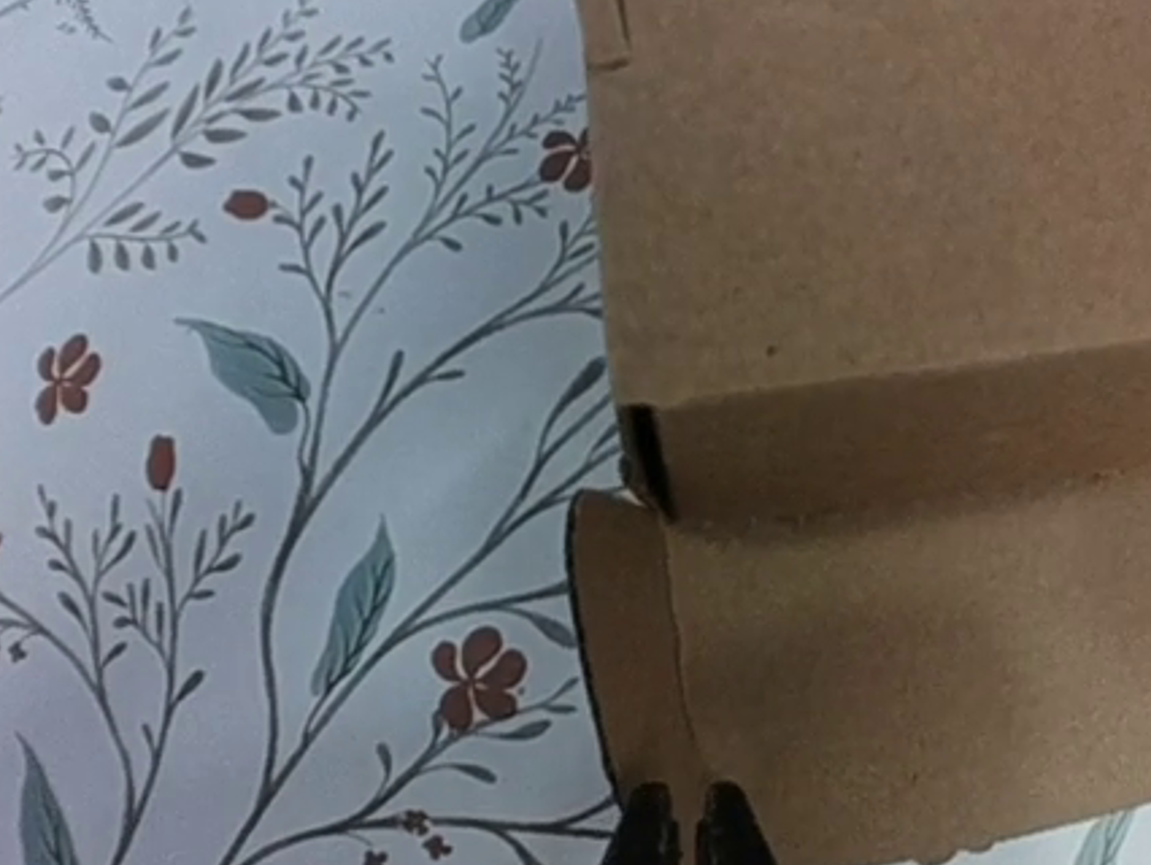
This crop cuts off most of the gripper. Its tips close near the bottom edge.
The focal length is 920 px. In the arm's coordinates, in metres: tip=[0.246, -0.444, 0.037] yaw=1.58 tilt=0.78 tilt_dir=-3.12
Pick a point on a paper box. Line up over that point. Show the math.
Paper box: pixel (1033, 155)
Where the gripper would land: (690, 796)
Offset right in the picture ~ 0.034 m
Offset up in the picture ~ 0.065 m
Picture right, in the arm's axes = (cos(yaw), sin(yaw)) = (cos(1.58), sin(1.58)) = (-0.009, 1.000)
Picture up, in the arm's axes = (-sin(yaw), cos(yaw)) = (-1.000, -0.009)
Move = offset right * picture right + offset up * picture up = 0.034 * (-0.009, 1.000) + 0.065 * (-1.000, -0.009) = (-0.065, 0.033) m
Target = tip + move = (0.246, -0.444) + (-0.065, 0.033) = (0.181, -0.411) m
Length of the move = sqrt((-0.065)**2 + 0.033**2) = 0.073 m
Lined up to begin with (within 0.02 m)? 0.073 >= 0.02, so no
